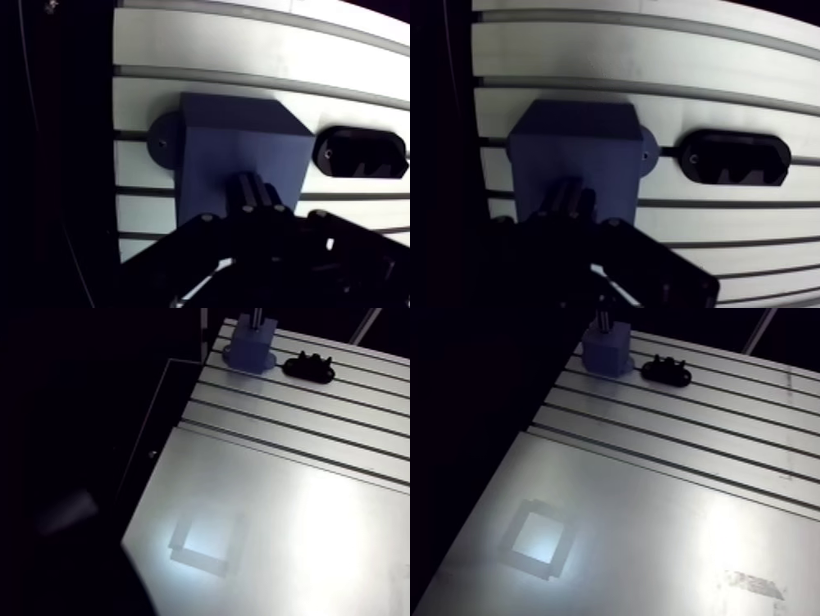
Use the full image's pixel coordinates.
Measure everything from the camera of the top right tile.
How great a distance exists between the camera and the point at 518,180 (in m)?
0.177

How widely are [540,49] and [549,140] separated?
8.3 cm

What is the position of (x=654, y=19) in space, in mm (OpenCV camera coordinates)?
(28, -97, 212)

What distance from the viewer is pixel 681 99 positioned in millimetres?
233

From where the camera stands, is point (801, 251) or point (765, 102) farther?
point (801, 251)

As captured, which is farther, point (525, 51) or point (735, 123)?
point (735, 123)

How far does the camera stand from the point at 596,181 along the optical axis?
180mm

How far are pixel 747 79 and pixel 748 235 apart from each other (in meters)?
0.161

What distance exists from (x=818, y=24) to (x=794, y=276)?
0.989ft

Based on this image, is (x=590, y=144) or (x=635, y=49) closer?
(x=590, y=144)

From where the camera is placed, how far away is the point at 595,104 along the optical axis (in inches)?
8.76

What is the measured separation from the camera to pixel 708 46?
215mm

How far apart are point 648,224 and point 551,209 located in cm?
15.4

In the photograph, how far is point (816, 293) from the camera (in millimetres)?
356

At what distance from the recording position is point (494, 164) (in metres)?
0.251

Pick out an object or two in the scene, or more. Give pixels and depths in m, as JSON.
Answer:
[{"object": "black oval holder", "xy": [732, 158], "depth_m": 0.224}]

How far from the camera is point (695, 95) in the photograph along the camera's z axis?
23.7cm

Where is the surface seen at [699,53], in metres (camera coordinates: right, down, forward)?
(0.062, -0.074, 0.217)
